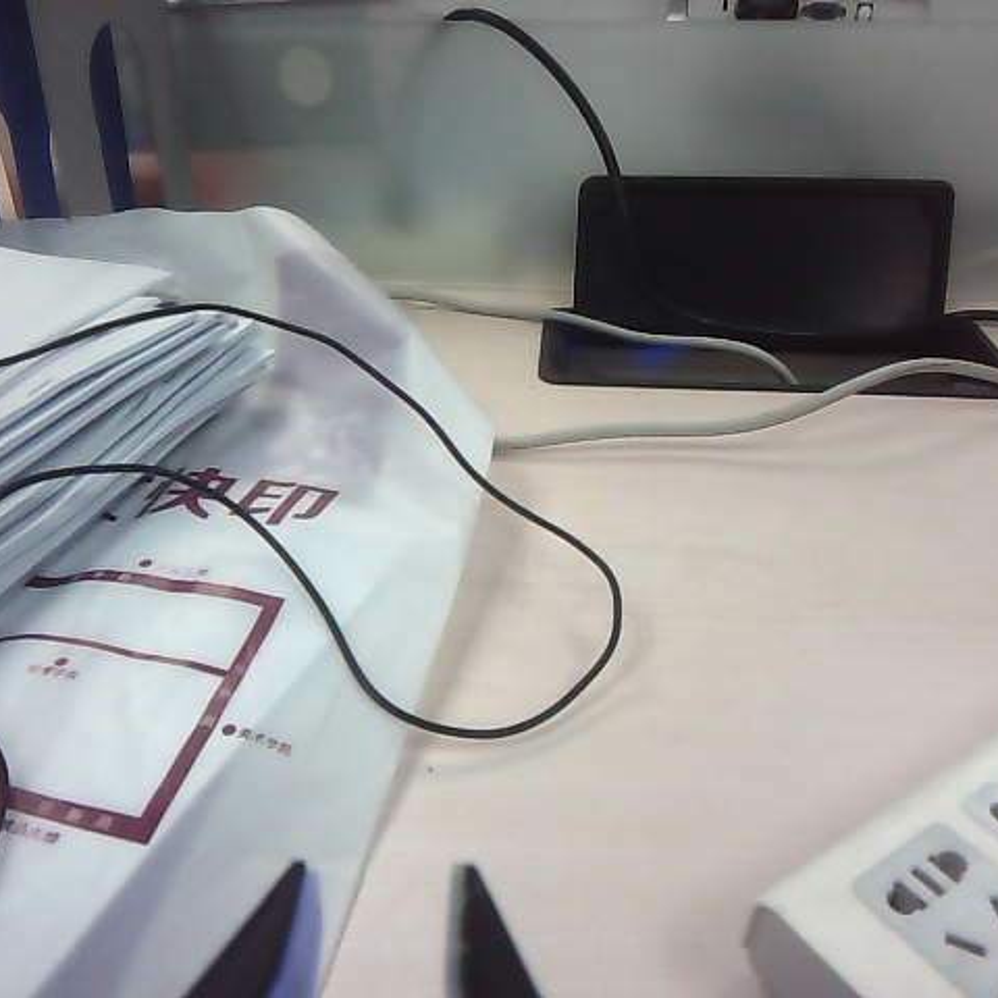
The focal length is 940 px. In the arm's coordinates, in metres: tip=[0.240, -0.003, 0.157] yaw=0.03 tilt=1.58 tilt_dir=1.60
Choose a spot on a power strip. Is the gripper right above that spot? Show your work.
Power strip: at (978, 872)
Going straight down, the gripper lands: below the picture
Gap right in the picture ≈ 0.120 m
Gap up in the picture ≈ 0.087 m
Picture right, in the arm's axes = (cos(yaw), sin(yaw)) = (cos(0.03), sin(0.03)) = (1.000, 0.030)
Picture up, in the arm's axes = (-sin(yaw), cos(yaw)) = (-0.030, 1.000)
Move = gap right * picture right + gap up * picture up = 0.120 * (1.000, 0.030) + 0.087 * (-0.030, 1.000) = (0.117, 0.091) m
New position = tip + move = (0.240, -0.003) + (0.117, 0.091) = (0.357, 0.088) m
Length of the move = sqrt(0.117^2 + 0.091^2) = 0.148 m
Lined up (within 0.02 m)? 0.148 >= 0.02, so no
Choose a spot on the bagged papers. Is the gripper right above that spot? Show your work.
Bagged papers: at (42, 622)
Going straight down, the gripper lands: below the picture
Gap right in the picture ≈ -0.138 m
Gap up in the picture ≈ 0.184 m
Picture right, in the arm's axes = (cos(yaw), sin(yaw)) = (cos(0.03), sin(0.03)) = (1.000, 0.030)
Picture up, in the arm's axes = (-sin(yaw), cos(yaw)) = (-0.030, 1.000)
Move = gap right * picture right + gap up * picture up = -0.138 * (1.000, 0.030) + 0.184 * (-0.030, 1.000) = (-0.144, 0.180) m
New position = tip + move = (0.240, -0.003) + (-0.144, 0.180) = (0.096, 0.177) m
Length of the move = sqrt((-0.144)^2 + 0.180^2) = 0.231 m
Lined up (within 0.02 m)? 0.231 >= 0.02, so no
